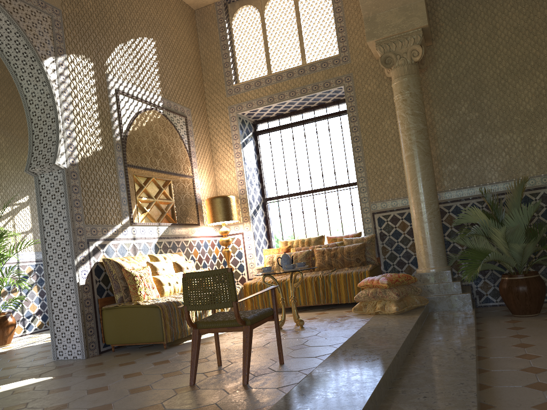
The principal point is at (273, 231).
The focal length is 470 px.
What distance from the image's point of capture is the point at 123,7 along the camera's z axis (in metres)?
9.74

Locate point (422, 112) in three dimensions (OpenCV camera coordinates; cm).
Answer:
(302, -241, 957)

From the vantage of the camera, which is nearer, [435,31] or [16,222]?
[435,31]

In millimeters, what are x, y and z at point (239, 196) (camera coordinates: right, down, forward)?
(-866, -899, 12069)

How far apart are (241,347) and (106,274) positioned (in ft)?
9.80

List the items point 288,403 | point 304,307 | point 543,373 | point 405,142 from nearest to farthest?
point 288,403
point 543,373
point 405,142
point 304,307

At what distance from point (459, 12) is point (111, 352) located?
9664 mm

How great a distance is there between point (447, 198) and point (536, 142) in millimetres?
1990

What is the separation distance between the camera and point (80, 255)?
778 cm

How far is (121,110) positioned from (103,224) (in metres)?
2.41

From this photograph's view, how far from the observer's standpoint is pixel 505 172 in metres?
9.71

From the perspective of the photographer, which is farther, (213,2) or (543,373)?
(213,2)

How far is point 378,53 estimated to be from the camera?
383 inches

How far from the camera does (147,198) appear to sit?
10024 mm

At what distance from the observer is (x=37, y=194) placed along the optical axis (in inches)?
312

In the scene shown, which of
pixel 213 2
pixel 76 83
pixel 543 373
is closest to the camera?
pixel 543 373

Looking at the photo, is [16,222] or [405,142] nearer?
[405,142]

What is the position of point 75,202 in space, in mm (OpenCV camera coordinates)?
(-3287, -477, 7833)

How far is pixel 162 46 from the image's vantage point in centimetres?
1091

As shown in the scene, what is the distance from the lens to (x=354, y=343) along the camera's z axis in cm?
616

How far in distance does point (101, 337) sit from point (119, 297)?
72 cm

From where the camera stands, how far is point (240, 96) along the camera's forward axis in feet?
39.6

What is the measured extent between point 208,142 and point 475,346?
849 cm
